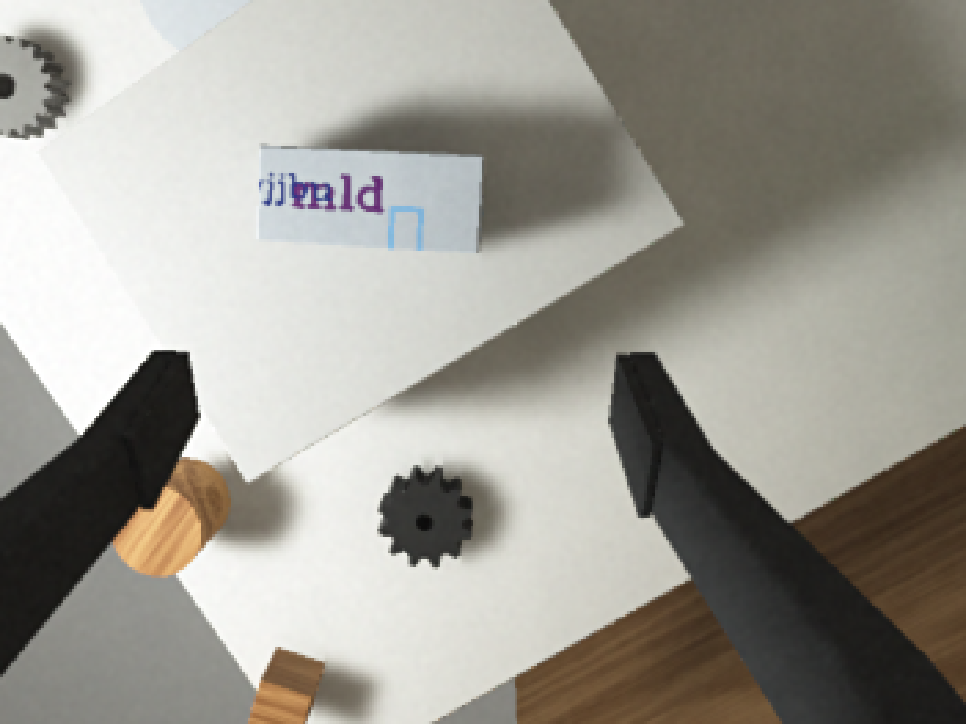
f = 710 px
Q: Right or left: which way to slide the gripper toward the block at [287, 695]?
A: left
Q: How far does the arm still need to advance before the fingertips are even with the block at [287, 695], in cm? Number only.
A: 13.0
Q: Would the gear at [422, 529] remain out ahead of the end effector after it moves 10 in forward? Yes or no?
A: No.
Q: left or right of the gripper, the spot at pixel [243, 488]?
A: left
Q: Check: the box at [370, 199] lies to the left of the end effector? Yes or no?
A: Yes.
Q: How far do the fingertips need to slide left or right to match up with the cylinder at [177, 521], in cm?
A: 12.9 to the left
